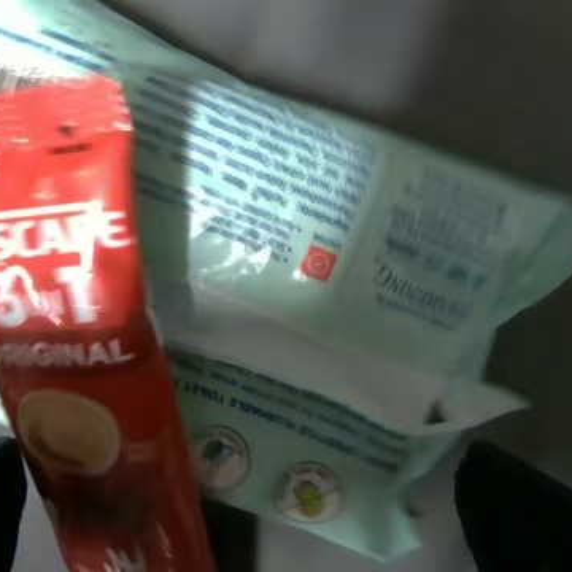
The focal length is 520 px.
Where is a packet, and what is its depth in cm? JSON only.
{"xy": [347, 251], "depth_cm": 9.1}
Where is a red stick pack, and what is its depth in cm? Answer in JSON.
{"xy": [11, 159], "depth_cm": 7.5}
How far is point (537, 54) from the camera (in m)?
0.104
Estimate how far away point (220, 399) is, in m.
0.096
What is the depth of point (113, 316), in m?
0.077
